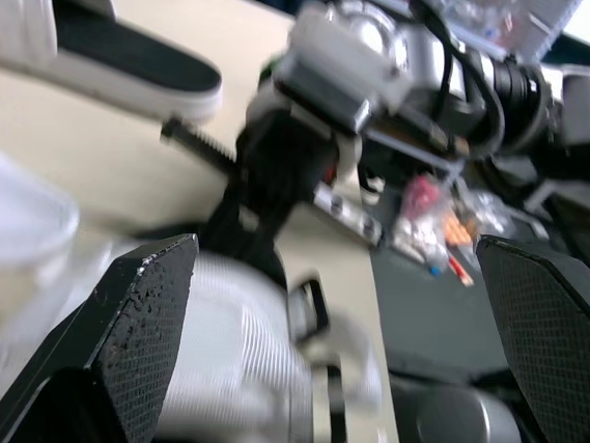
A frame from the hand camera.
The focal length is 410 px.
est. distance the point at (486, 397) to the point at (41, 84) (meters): 0.456
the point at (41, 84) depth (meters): 0.296
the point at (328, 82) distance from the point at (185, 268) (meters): 0.103
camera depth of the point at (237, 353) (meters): 0.134
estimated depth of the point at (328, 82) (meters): 0.162
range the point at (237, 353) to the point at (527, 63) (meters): 0.283
